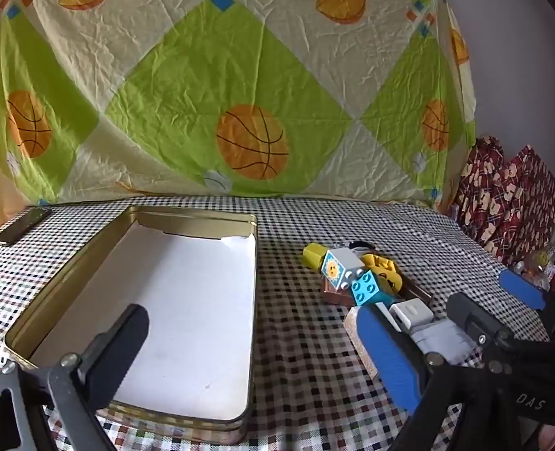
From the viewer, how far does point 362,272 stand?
0.885ft

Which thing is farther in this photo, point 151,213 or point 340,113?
point 340,113

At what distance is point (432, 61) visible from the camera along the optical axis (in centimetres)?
51.2

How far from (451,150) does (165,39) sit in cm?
86.8

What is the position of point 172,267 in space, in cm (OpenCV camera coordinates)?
(-12.9, 5.2, 28.7)

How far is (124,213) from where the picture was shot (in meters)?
0.31

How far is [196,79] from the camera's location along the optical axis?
1.309 feet

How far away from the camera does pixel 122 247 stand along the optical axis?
0.969ft

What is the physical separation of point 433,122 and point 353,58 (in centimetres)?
31.7

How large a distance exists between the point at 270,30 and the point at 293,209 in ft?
1.27

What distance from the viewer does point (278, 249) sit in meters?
0.38

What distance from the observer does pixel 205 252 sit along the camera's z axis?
13.01 inches

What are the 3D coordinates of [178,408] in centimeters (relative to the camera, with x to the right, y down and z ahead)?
(-6.6, 12.9, 13.2)

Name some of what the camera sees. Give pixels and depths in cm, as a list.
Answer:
- open gold tin box (53, 294): 16.1 cm

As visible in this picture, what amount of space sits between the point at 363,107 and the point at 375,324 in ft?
1.83

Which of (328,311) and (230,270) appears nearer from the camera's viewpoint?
(328,311)

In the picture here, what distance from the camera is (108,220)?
390mm
